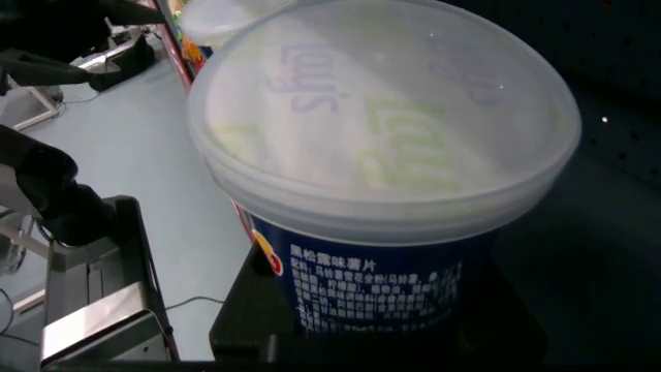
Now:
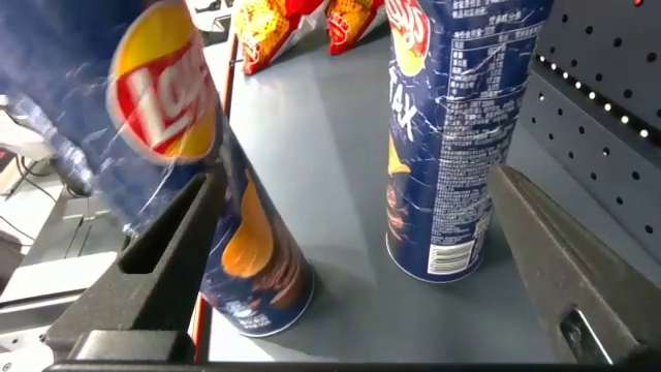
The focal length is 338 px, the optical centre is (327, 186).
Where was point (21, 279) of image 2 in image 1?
[52, 335]
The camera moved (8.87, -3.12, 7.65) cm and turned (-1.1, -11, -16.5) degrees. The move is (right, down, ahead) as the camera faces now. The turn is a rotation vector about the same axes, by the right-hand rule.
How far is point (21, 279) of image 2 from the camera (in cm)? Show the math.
Match in image 1: (52, 335)
Lens distortion: small
With the camera's turn undone = (52, 335) rotated by (1.1, 11, 16.5) degrees = (122, 245)
Parallax in x = 122 - 21 = 101 px
Pixels from centre = 122 - 327 = -205 px
Depth = (focal length * move right - pixels from centre * move ahead) / parallax = (338 * 8.87 - (-205) * 7.65) / 101 = (2998.06 - (-1568.25)) / 101 = 4566.31 / 101 = 45.2 cm
